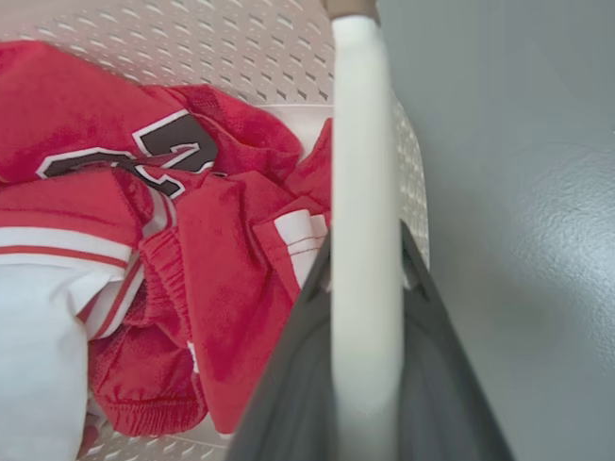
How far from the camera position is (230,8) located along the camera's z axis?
16.7 cm

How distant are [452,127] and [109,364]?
21.0 cm

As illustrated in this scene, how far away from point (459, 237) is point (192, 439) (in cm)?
17.1

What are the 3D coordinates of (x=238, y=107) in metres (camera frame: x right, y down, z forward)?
(-0.032, -0.057, 0.214)

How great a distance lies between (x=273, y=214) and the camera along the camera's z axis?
208mm

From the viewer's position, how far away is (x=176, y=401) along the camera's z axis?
23.6 cm

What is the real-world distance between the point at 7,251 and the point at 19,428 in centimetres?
8.3

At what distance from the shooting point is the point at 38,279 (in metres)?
0.211

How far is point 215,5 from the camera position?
167mm

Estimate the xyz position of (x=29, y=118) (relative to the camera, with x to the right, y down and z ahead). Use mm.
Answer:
(-116, -47, 199)

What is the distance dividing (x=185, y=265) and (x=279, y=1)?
0.112m

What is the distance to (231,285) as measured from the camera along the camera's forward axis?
206 millimetres

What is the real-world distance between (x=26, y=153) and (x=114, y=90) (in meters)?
0.045

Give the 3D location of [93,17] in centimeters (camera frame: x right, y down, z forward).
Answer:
(-8.4, -8.4, 18.3)

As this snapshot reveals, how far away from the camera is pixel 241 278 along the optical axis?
20.6cm

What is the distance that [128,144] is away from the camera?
0.212 m

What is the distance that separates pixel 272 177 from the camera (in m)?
0.223

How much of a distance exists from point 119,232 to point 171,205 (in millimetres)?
25
